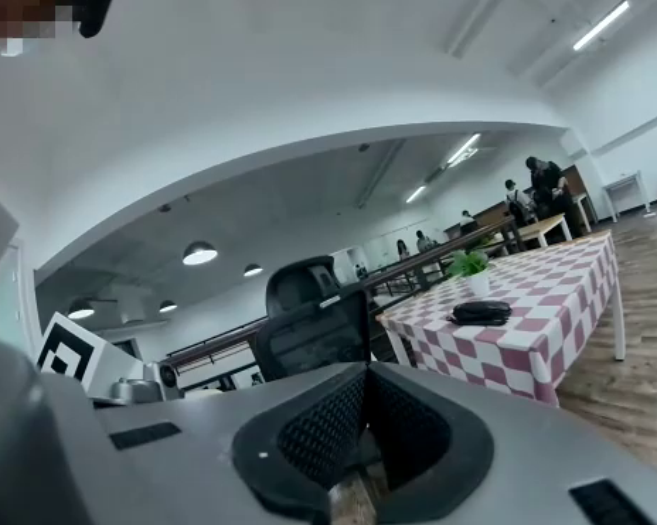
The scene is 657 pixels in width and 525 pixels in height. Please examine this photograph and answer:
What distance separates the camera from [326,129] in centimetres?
156.9

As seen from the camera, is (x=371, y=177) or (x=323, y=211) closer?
(x=371, y=177)

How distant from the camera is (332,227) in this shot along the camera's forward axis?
596.9 cm

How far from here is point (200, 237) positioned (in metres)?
4.726

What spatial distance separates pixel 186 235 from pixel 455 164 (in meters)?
6.871

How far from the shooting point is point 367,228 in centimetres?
608.7

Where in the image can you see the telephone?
(483, 310)

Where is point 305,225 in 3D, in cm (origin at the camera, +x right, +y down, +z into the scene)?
(-65.8, -101.4, 590.0)

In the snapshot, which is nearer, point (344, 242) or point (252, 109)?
point (252, 109)

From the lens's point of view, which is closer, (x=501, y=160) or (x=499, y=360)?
(x=499, y=360)

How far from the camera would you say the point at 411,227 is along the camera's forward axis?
6027mm

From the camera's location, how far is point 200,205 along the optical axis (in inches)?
149.59

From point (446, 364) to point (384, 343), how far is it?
2.856ft

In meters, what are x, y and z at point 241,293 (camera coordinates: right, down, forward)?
(-2.341, 0.828, 5.644)

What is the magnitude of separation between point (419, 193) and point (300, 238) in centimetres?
382.0

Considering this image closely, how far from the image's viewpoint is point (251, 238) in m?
5.777

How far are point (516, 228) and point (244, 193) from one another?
441.6 centimetres

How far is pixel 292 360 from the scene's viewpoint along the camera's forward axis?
664 millimetres
